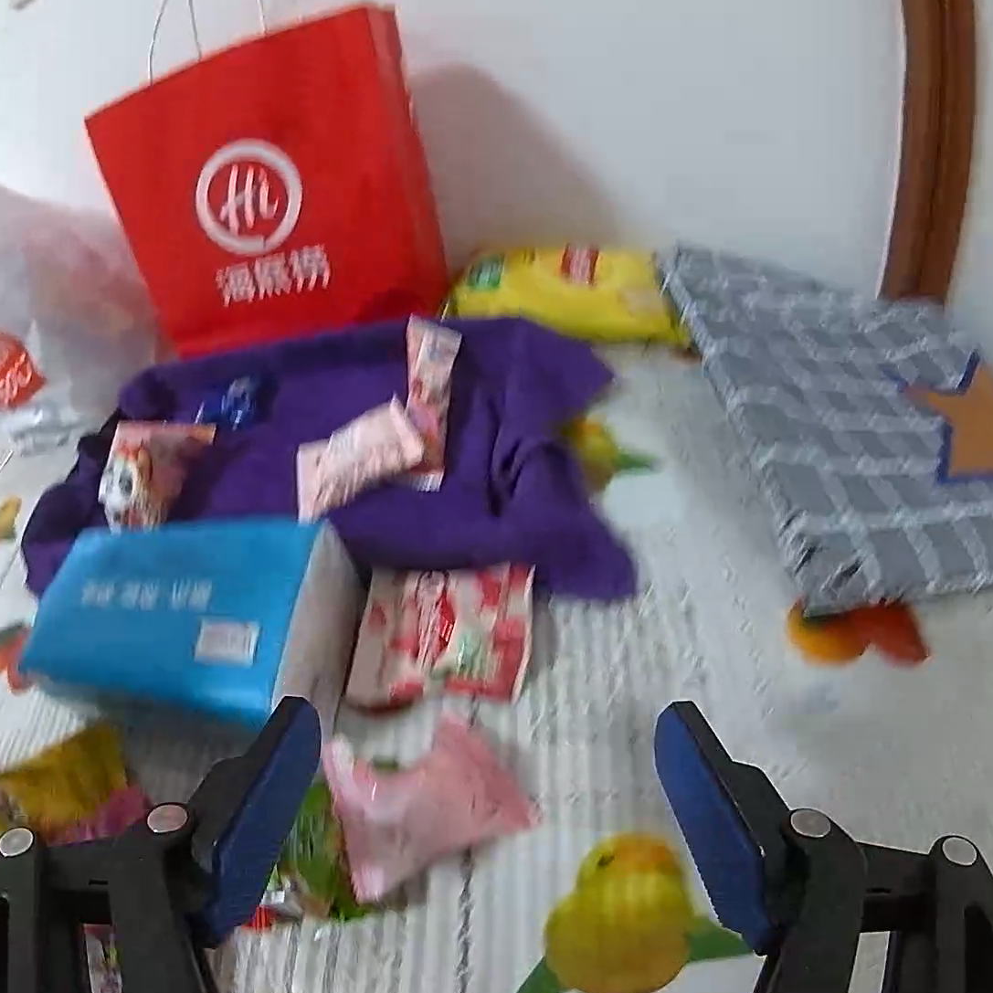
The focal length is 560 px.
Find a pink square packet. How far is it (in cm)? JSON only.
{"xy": [351, 455], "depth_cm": 30.4}
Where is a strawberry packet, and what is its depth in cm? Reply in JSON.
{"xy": [444, 635], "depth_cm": 22.6}
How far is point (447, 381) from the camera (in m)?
0.34
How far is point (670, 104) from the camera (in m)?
0.34
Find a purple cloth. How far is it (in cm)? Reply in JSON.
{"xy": [531, 489], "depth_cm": 25.4}
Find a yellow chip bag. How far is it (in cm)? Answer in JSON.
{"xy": [567, 290], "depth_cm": 38.2}
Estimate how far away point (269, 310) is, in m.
0.38
